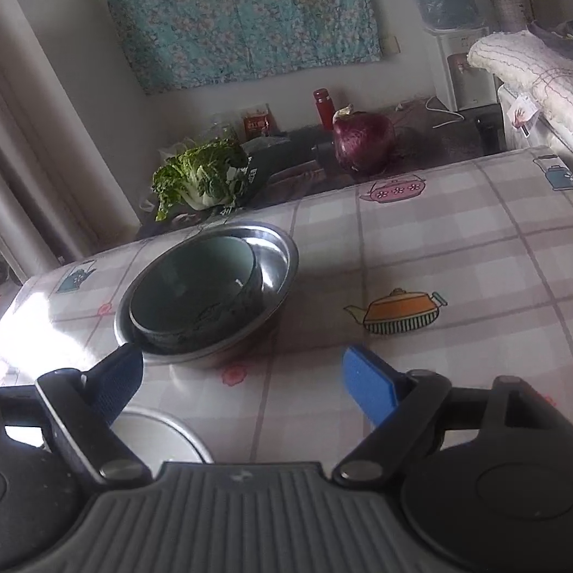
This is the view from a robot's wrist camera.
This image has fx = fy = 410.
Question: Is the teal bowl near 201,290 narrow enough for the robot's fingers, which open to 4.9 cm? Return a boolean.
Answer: False

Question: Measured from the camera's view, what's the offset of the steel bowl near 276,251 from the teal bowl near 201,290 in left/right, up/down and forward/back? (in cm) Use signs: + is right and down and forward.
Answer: (+6.2, -3.3, -1.5)

